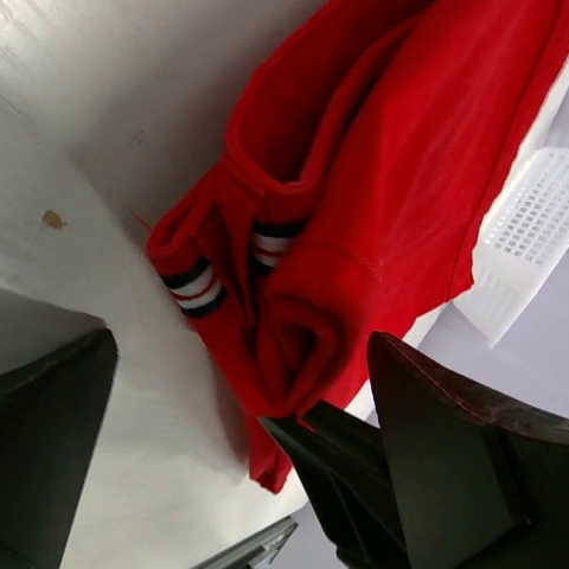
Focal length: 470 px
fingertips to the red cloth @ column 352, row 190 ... 6.0 cm
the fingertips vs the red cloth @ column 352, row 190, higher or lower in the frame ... lower
